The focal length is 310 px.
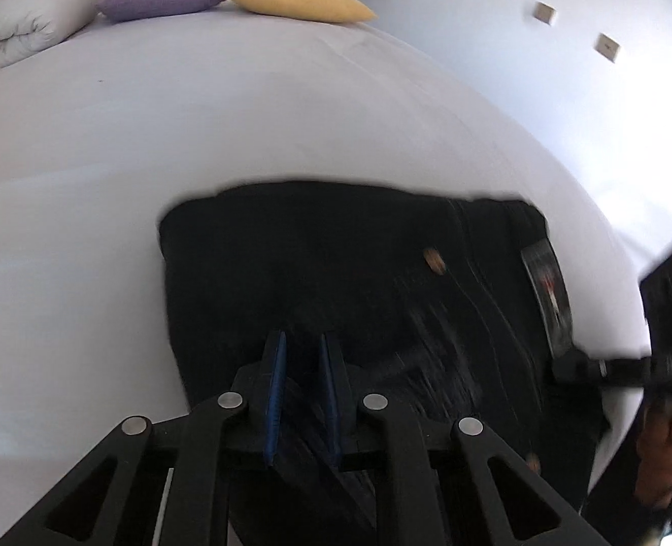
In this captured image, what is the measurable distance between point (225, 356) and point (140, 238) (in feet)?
0.41

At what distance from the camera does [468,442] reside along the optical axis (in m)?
0.07

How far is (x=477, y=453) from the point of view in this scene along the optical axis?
2.43 inches

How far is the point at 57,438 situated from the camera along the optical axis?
10.4 centimetres

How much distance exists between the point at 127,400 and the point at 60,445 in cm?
5.4

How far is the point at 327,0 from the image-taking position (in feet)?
1.84

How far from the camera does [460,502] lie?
56 millimetres

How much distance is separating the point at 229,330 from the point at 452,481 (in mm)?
109

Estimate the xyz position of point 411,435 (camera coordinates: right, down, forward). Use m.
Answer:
(0.019, 0.039, 0.069)

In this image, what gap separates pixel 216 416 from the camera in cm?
6.9

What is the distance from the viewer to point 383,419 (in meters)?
0.07

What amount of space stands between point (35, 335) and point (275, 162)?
0.802ft

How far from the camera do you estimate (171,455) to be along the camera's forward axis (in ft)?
0.20

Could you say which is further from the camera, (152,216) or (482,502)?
(152,216)

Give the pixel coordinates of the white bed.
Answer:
(108,162)

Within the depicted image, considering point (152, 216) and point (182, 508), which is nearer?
point (182, 508)

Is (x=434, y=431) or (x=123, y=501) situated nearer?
(x=123, y=501)

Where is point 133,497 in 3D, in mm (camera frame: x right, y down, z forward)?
(-41, 49, 44)
